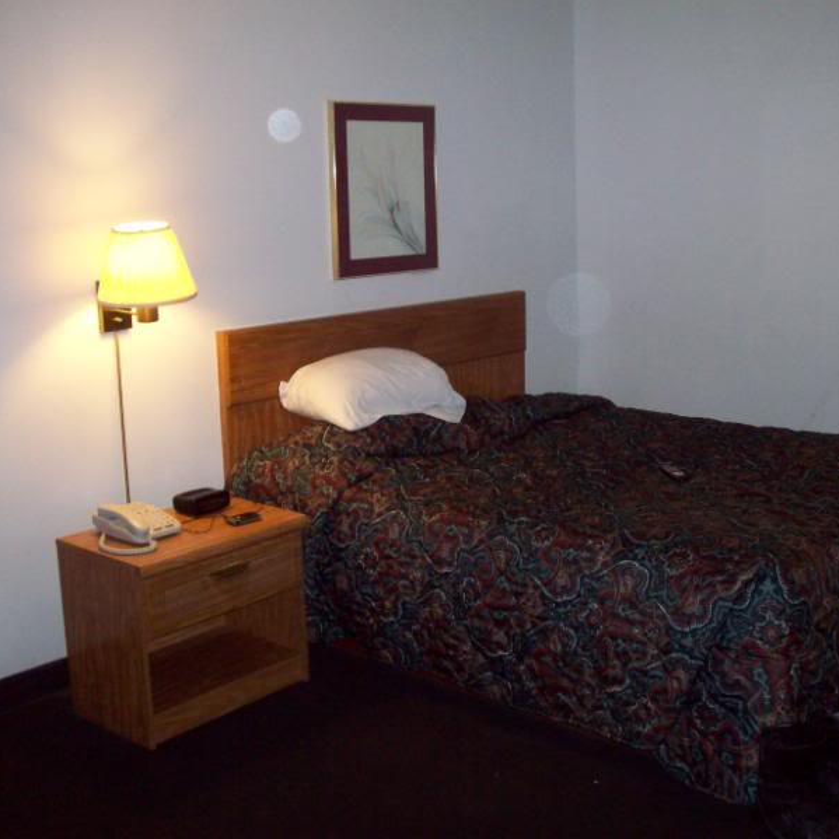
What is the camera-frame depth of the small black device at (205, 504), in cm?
378.9
